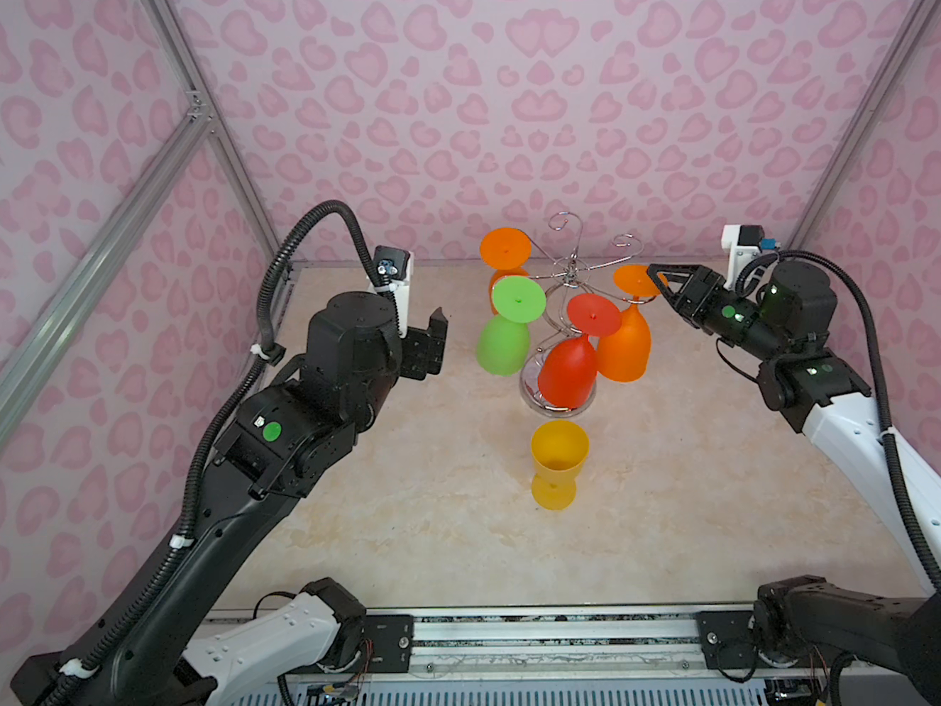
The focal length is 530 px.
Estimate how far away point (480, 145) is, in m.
1.034
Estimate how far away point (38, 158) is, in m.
0.640
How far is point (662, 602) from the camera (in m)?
0.795
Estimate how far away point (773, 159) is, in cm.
106.8
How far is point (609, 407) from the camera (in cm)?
99.6
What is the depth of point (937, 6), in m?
0.814
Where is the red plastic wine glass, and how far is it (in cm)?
(568, 367), 76.5 cm
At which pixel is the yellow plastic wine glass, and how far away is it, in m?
(560, 447), 0.820 m
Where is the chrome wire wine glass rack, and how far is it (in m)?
(570, 279), 0.774 m
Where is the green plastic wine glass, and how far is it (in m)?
(502, 340), 0.794 m
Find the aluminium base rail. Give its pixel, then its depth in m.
(394, 655), 0.738 m
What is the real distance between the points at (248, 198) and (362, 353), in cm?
81.0
